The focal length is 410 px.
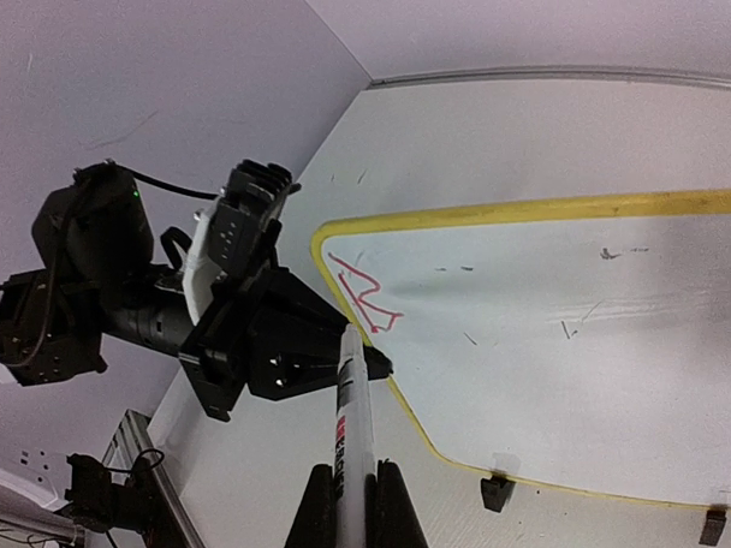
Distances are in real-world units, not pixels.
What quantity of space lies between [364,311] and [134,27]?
1.826ft

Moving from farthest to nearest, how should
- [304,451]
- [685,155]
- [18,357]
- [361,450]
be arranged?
[304,451] > [685,155] > [18,357] > [361,450]

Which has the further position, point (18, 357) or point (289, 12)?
point (289, 12)

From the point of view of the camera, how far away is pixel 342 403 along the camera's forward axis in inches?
4.82

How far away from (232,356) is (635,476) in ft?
0.75

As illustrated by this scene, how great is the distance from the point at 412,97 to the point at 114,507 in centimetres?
72.1

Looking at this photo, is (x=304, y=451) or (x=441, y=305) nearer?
(x=441, y=305)

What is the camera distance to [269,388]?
0.792 ft

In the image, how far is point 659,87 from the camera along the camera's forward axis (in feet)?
1.11

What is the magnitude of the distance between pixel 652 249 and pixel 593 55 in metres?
0.45

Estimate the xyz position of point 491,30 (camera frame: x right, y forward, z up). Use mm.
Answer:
(171, 475, 327)

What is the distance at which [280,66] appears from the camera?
24.57 inches

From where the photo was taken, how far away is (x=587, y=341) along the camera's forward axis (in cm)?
13.9

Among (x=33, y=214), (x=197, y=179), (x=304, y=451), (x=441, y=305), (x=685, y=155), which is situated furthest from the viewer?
(x=197, y=179)

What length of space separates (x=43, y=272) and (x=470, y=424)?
315 millimetres

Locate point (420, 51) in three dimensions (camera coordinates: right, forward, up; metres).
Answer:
(0.089, 0.594, 0.356)

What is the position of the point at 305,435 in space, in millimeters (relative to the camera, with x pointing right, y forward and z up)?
(-61, 404, -167)

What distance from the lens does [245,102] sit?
0.61 metres

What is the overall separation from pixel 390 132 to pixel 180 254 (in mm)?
431

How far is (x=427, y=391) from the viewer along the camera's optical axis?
0.750ft

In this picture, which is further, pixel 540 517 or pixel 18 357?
pixel 540 517

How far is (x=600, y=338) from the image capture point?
0.441ft

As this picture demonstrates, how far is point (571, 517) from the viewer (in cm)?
22.9
